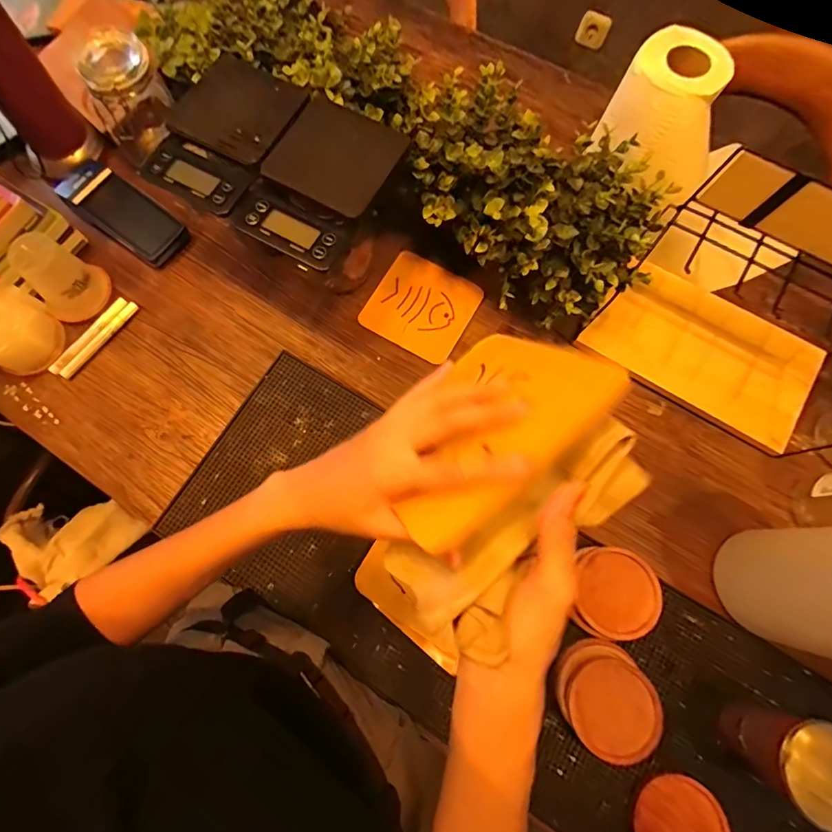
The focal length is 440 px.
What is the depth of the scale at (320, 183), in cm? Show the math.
Opposite edges: (360, 114), (278, 251)
Actual size ≈ 18.2 cm
Apparent size = √((360 - 278)² + (251 - 114)²) = 160 px
Depth = focal length · actual size / apparent size = 440 · 18.2 / 160 = 50.0 cm
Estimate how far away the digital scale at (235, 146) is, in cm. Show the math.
Opposite edges: (261, 70), (178, 195)
Actual size ≈ 17.9 cm
Apparent size = √((261 - 178)² + (195 - 70)²) = 150 px
Depth = focal length · actual size / apparent size = 440 · 17.9 / 150 = 52.5 cm
